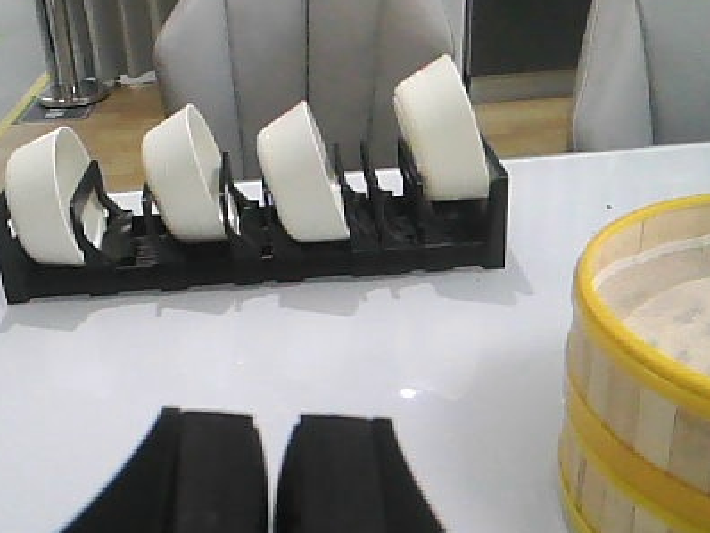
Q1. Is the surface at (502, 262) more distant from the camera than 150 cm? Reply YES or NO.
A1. NO

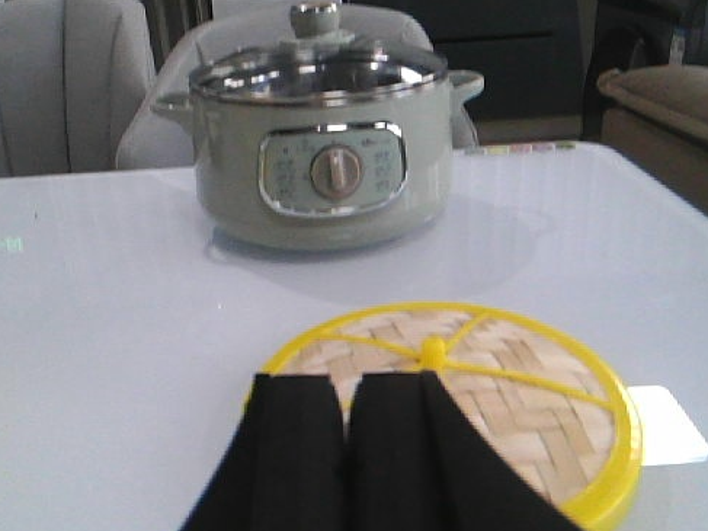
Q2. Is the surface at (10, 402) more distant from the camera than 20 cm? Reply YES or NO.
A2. YES

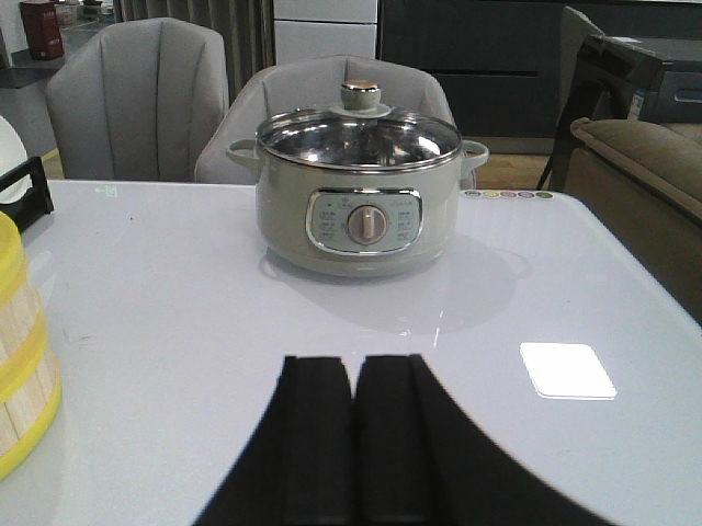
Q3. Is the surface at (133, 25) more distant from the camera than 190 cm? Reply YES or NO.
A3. NO

